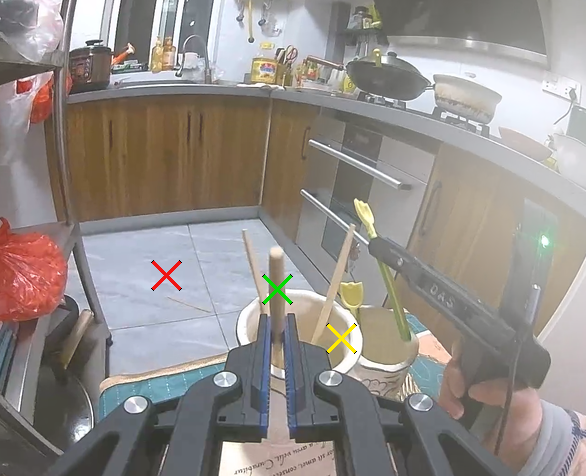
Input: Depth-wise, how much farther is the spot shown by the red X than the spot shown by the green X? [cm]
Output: About 105.9 centimetres
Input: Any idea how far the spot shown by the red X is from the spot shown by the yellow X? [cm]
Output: About 114.3 centimetres
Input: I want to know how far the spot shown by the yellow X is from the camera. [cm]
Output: About 19.7 centimetres
